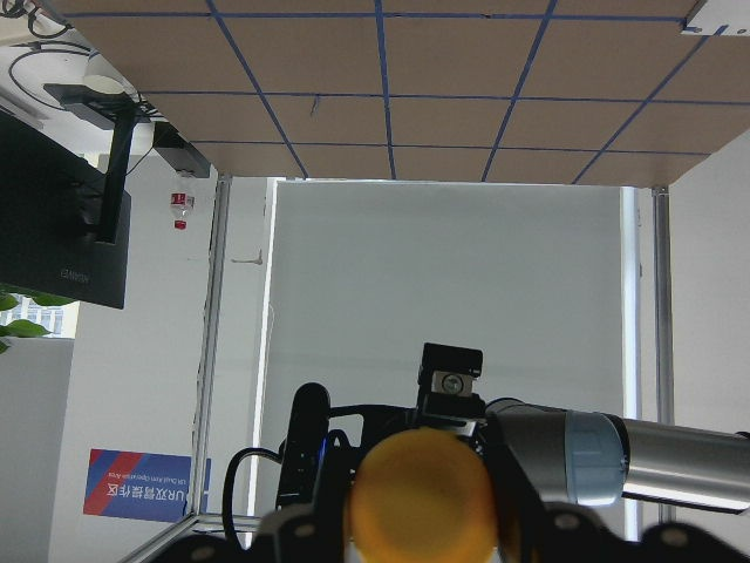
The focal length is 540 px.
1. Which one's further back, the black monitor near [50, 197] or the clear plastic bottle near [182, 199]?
The clear plastic bottle.
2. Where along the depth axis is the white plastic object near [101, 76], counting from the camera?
99.3 cm.
